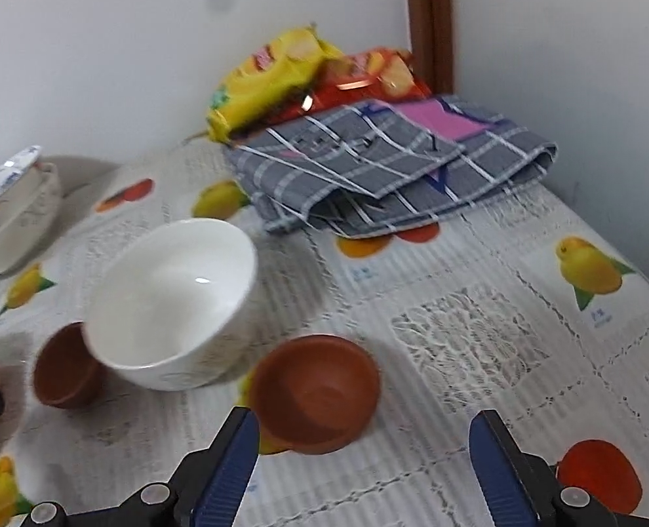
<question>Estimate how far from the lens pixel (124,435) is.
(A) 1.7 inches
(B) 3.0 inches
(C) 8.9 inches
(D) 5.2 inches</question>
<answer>C</answer>
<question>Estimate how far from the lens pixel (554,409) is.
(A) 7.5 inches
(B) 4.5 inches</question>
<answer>A</answer>
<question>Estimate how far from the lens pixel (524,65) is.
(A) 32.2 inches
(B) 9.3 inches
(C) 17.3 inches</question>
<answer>C</answer>
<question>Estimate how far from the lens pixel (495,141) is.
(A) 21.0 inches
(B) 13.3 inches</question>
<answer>B</answer>
